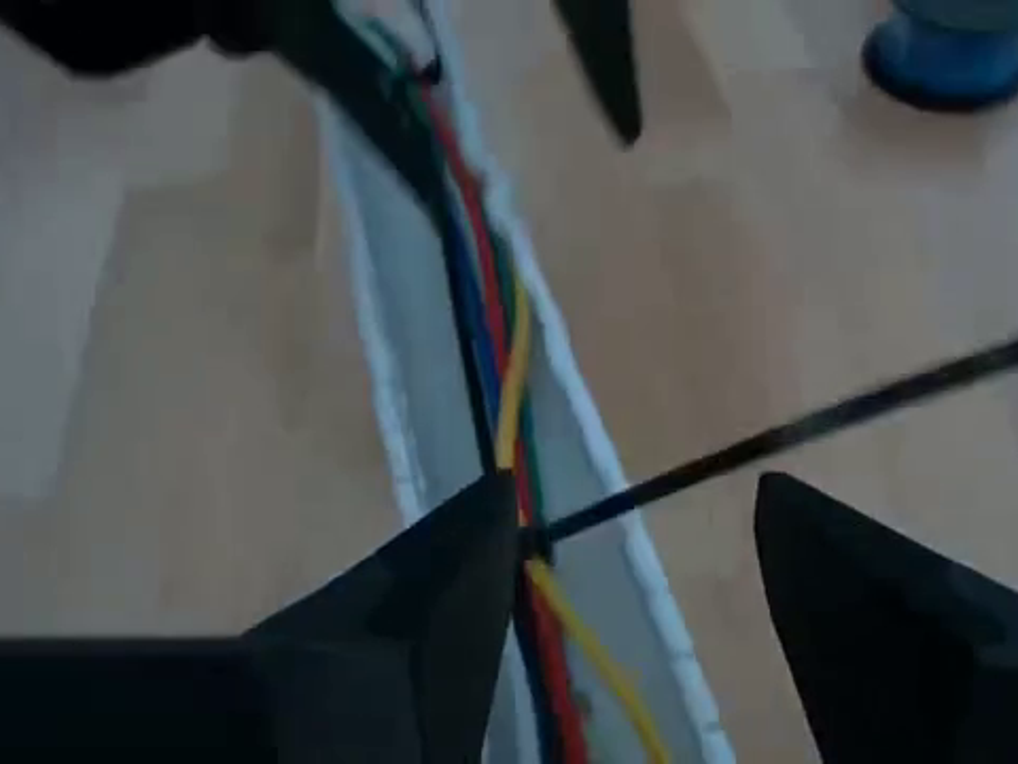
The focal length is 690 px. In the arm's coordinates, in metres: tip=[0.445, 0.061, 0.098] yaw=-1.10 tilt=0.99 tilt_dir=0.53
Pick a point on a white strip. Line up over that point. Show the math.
White strip: at (700, 707)
Where the gripper would land: (651, 662)
Offset right in the image ≈ 0.012 m
Offset up in the image ≈ -0.012 m
Image right, in the arm's axes = (cos(yaw), sin(yaw)) = (cos(-1.10), sin(-1.10)) = (0.454, -0.891)
Image up, in the arm's axes = (-sin(yaw), cos(yaw)) = (0.891, 0.454)
Move = offset right × image right + offset up × image up = 0.012 × (0.454, -0.891) + (-0.012) × (0.891, 0.454) = (-0.005, -0.016) m
Target = tip + move = (0.445, 0.061) + (-0.005, -0.016) = (0.440, 0.045) m
Distance to move = √((-0.005)² + (-0.016)²) = 0.017 m
Lined up before moving (within 0.02 m)? 0.017 < 0.02, so yes
